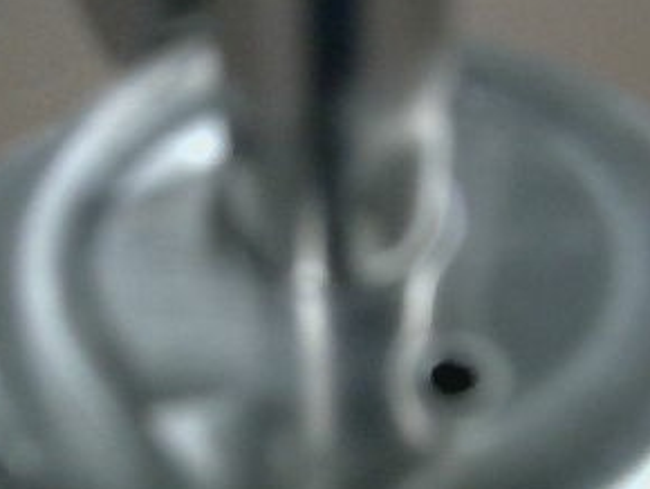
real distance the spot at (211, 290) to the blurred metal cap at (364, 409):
0.029 meters
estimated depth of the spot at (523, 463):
0.129 meters
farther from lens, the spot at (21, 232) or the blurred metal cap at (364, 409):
the spot at (21, 232)
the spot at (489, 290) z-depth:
0.147 meters
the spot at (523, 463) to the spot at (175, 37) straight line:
0.159 meters
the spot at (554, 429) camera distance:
0.133 meters
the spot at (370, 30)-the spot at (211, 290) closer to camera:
the spot at (370, 30)
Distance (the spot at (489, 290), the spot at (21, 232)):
0.074 meters
